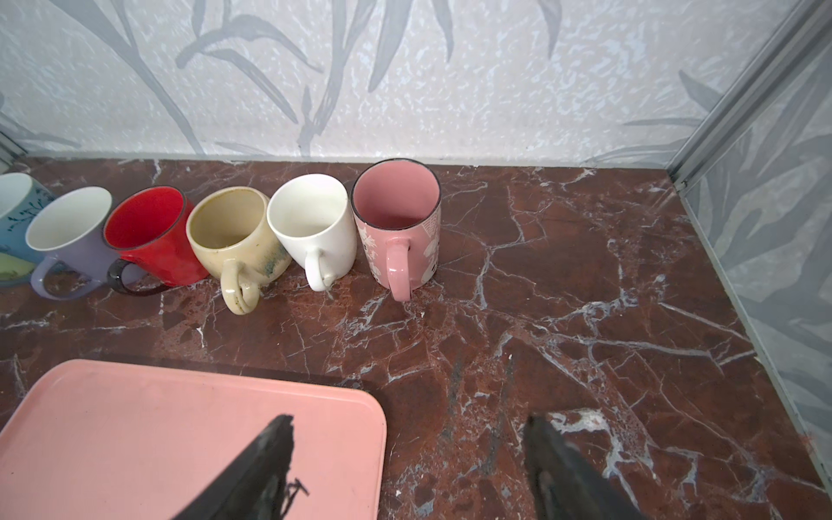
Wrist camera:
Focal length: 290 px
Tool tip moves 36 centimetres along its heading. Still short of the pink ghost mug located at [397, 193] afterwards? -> Nope
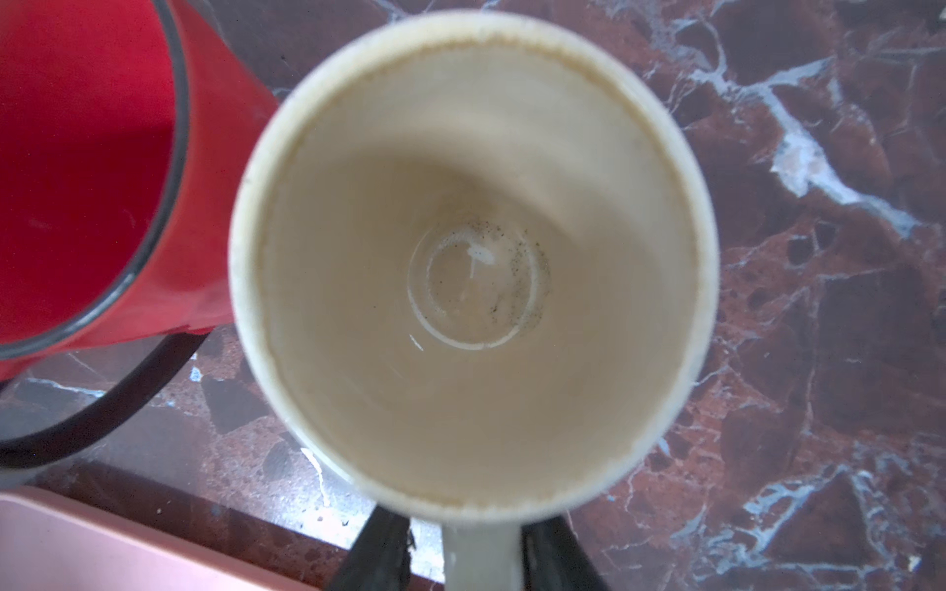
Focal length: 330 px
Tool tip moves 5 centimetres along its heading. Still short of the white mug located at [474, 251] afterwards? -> Yep
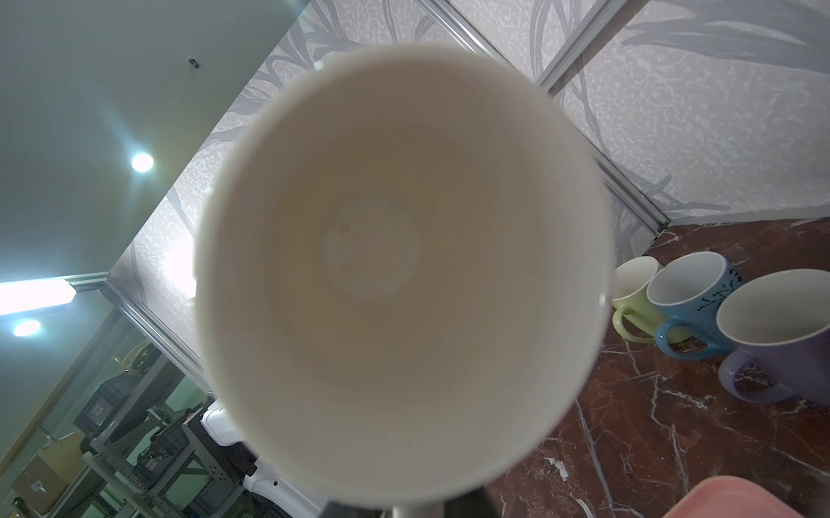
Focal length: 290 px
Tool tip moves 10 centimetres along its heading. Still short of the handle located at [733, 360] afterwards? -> Yep
